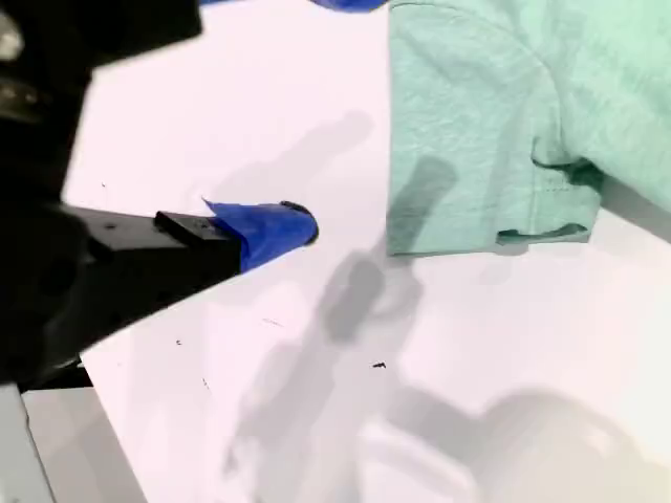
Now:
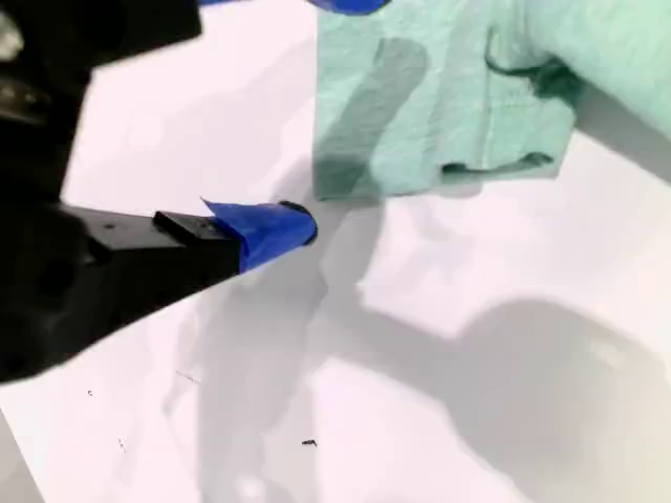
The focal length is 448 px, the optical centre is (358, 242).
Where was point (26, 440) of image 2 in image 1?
[103, 388]
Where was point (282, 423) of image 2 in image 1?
[345, 358]
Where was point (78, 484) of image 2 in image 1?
[150, 424]
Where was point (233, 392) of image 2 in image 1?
[302, 335]
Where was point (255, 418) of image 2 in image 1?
[321, 355]
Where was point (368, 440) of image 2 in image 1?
[421, 366]
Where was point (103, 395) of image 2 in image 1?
[181, 345]
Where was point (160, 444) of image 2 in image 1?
[233, 382]
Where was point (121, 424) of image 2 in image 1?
[196, 368]
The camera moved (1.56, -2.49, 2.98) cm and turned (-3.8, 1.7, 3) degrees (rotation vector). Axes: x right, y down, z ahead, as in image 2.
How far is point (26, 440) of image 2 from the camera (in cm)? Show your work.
Match in image 1: (103, 388)
Lens distortion: too large to triangulate
Depth by eye ≈ 21.4 cm
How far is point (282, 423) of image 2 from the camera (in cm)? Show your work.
Match in image 1: (345, 358)
Lens distortion: too large to triangulate
Depth by eye ≈ 14.0 cm
